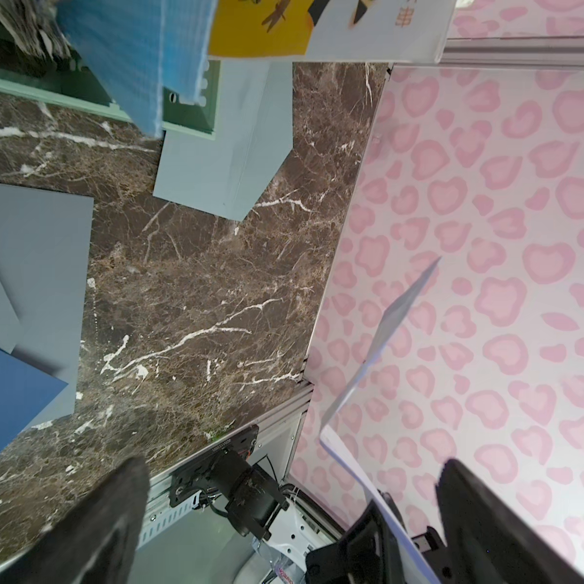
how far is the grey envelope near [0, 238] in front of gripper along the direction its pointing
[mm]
184 mm in the pointing direction.
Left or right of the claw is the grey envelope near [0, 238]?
Left, as far as I can tell.
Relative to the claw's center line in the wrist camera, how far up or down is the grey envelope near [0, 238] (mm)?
7 mm up in the tool frame.
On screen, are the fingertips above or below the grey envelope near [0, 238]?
The fingertips appear below the grey envelope near [0, 238] in the frame.
